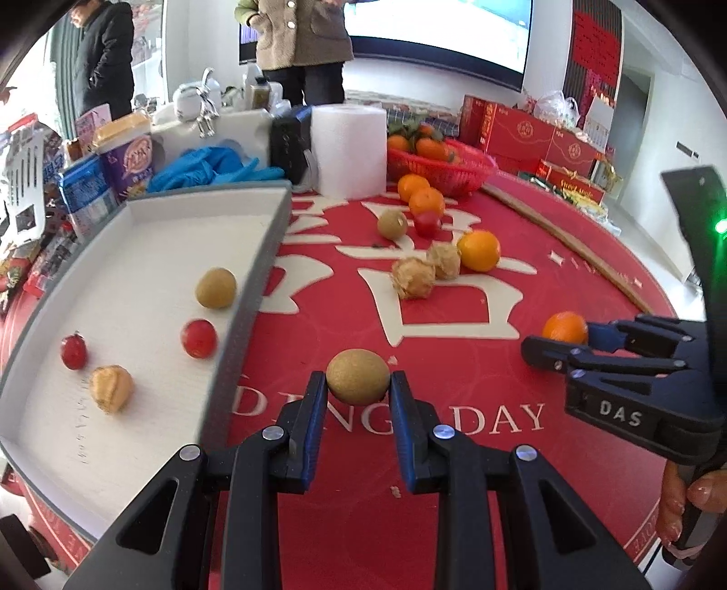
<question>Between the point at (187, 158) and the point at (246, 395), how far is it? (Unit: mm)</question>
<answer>278</answer>
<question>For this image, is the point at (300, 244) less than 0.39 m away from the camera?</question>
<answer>Yes</answer>
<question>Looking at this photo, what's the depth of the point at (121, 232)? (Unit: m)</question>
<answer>0.222</answer>
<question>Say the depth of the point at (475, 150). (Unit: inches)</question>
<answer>13.3</answer>
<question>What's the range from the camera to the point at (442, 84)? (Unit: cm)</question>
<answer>132.5</answer>
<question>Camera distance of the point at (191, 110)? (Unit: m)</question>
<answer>0.217</answer>
